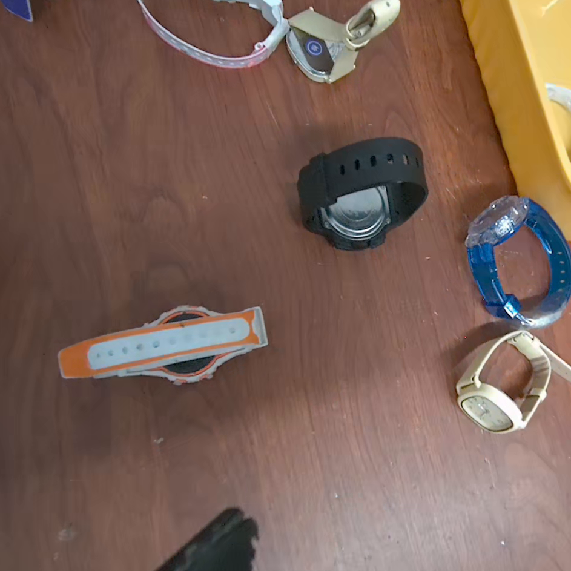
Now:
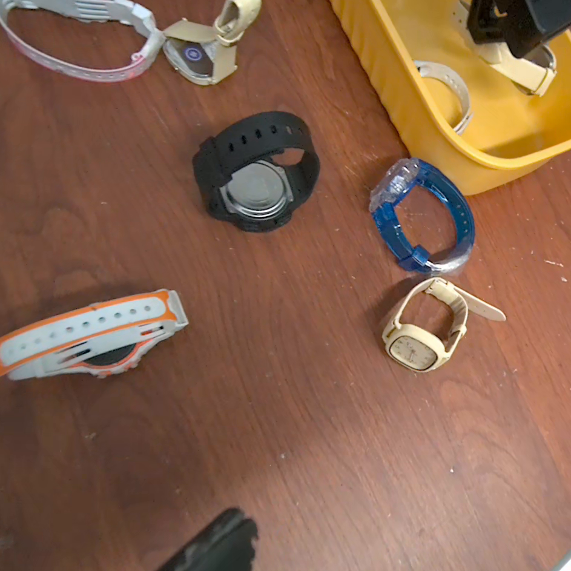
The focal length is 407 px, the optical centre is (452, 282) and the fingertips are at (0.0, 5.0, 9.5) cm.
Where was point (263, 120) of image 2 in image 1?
[381, 146]
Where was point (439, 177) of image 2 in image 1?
[545, 219]
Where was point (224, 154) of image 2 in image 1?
[334, 176]
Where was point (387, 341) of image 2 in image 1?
[461, 393]
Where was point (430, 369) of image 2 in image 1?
[500, 431]
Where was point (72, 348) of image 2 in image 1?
[156, 361]
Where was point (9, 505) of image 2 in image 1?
[76, 498]
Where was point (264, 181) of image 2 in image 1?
[365, 199]
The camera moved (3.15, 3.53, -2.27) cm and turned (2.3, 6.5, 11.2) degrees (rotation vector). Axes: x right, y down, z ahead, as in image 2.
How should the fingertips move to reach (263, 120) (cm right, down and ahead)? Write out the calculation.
Match in image 1: (381, 146)
Lens distortion: small
Without the rotation = (381, 146) rotated by (-2.3, -6.5, -11.2) degrees = (309, 181)
Shift in y = 181 - 120 = 61 px
Pixels from centre = 181 - 282 = -101 px
Depth = (focal length · move down - pixels from centre · move ahead) / shift = (407 · 3.53 - (-101) · (-2.27)) / 61 = (1436.71 - 229.27) / 61 = 1207.44 / 61 = 19.8 cm
Right of the camera ≈ -9.2 cm
Down from the camera ≈ -7.4 cm
From the fingertips = (right, down, depth) - fingertips = (-9.2, -7.4, 19.8) - (0.0, 5.0, 9.5) = (-9.2, -12.4, 10.3) cm
Between the fingers? no
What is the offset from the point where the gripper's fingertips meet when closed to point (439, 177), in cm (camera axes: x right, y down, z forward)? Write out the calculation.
Match in image 1: (545, 219)
Lens distortion: small
Without the rotation = (545, 219) rotated by (-2.3, -6.5, -11.2) degrees = (485, 224)
Shift in y = 224 - 177 = 47 px
Pixels from centre = 224 - 282 = -58 px
Depth = (focal length · move down - pixels from centre · move ahead) / shift = (407 · 3.53 - (-58) · (-2.27)) / 47 = (1436.71 - 131.66) / 47 = 1305.05 / 47 = 27.8 cm
Right of the camera ≈ -0.9 cm
Down from the camera ≈ -6.7 cm
From the fingertips = (right, down, depth) - fingertips = (-0.9, -6.7, 27.8) - (0.0, 5.0, 9.5) = (-0.9, -11.7, 18.3) cm
Between the fingers? no
